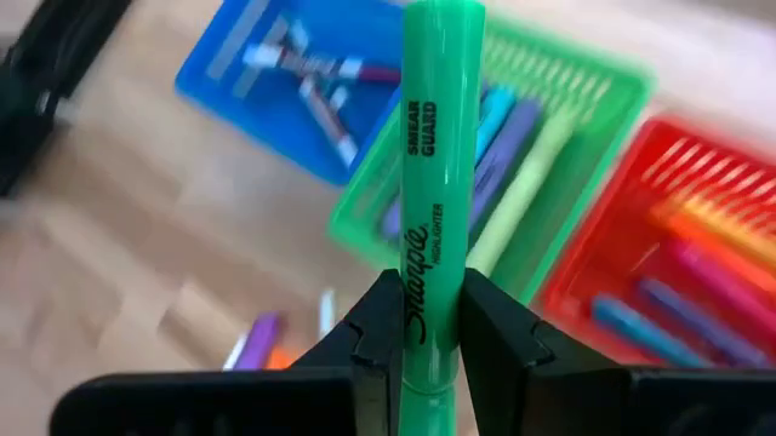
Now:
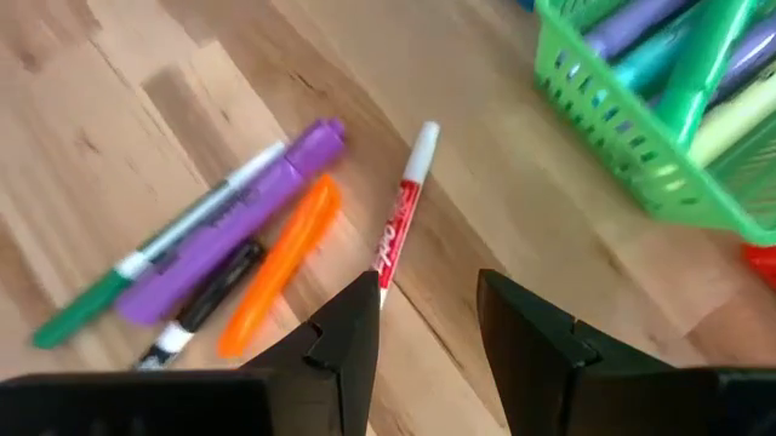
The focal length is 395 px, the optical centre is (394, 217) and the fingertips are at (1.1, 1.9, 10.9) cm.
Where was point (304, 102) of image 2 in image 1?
[252, 304]
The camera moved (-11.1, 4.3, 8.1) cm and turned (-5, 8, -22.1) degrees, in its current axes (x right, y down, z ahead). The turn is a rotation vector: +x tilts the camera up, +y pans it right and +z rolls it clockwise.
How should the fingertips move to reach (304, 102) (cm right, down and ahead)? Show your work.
Same point in image 1: (252, 304)
Lens distortion: small
Corrected for the turn = (252, 304) rotated by (5, -8, 22.1) degrees = (171, 200)
Parallax in x = 171 - 304 = -133 px
Pixels from centre = 171 - 394 = -223 px
Depth = (focal length * move right - pixels from centre * move ahead) / parallax = (395 * (-11.1) - (-223) * 8.1) / (-133) = (-4384.5 - (-1806.3)) / (-133) = -2578.2 / (-133) = 19.4 cm
Right of the camera = (x - centre x) * depth / focal length = (304 - 394) * 19.4 / 395 = -4.4 cm
Down from the camera = (y - centre y) * depth / focal length = (102 - 217) * 19.4 / 395 = -5.6 cm
From the fingertips = (right, down, depth) - fingertips = (-4.4, -5.6, 19.4) - (1.1, 1.9, 10.9) = (-5.5, -7.5, 8.5) cm
Between the fingers? no
